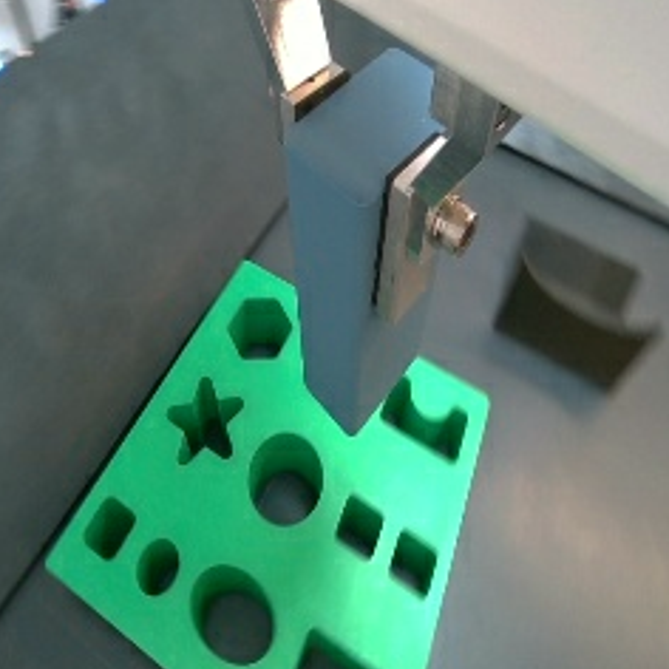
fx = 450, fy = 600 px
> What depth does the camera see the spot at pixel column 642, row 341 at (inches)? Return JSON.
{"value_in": 14.8}
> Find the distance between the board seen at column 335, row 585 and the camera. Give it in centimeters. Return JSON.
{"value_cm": 27.8}
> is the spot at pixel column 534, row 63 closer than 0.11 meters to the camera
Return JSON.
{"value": true}
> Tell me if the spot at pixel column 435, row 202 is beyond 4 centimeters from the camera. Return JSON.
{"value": true}
